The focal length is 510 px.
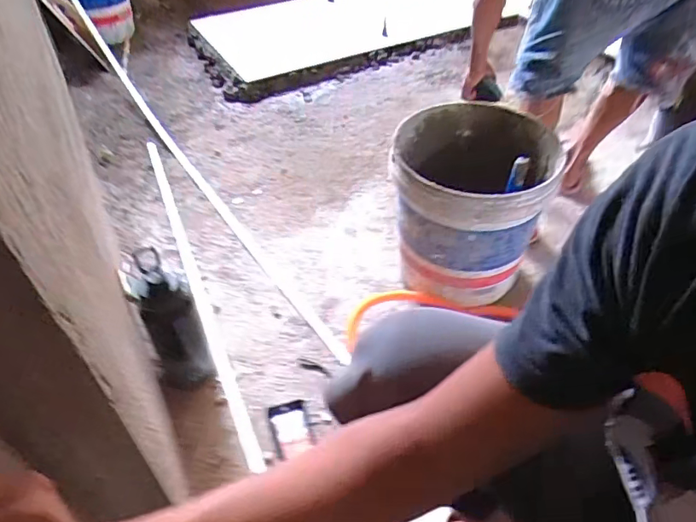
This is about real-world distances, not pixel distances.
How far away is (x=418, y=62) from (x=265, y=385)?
3.964 feet

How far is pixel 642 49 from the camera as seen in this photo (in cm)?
88.3

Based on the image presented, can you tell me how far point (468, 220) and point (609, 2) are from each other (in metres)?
0.37

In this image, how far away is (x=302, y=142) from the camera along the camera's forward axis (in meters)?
1.51

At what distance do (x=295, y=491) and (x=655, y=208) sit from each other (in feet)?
0.94

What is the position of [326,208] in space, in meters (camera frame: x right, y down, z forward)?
(-0.055, -0.133, 1.296)

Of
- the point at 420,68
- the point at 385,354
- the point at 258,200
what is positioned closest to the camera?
the point at 385,354

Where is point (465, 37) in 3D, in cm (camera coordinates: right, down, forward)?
(38.9, -73.9, 169.9)

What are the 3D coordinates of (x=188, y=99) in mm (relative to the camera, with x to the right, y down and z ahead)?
(-541, -547, 1735)

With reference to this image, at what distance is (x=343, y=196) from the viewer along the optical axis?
1339 mm

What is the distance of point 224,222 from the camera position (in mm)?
1258

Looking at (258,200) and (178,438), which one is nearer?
(178,438)

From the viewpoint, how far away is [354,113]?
5.140 feet

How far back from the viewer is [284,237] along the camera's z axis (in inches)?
48.29

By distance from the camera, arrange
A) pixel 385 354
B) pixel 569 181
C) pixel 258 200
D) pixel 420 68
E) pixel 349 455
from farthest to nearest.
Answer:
pixel 420 68
pixel 258 200
pixel 569 181
pixel 385 354
pixel 349 455

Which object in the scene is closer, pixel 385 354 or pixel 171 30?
pixel 385 354

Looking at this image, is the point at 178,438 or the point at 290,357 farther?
the point at 290,357

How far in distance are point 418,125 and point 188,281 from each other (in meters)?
0.58

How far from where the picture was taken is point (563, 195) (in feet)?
3.94

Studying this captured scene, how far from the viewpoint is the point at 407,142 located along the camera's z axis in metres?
0.95

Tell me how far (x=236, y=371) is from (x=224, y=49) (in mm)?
1914

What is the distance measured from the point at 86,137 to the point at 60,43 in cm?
45.5

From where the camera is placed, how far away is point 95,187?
129.8 cm
